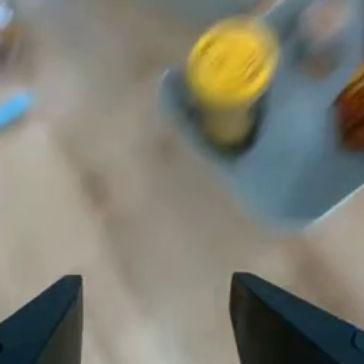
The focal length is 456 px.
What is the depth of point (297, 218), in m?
0.339
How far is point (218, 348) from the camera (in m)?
0.338
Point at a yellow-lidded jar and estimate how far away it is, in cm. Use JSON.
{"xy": [235, 64], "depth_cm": 26.0}
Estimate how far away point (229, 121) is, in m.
0.290
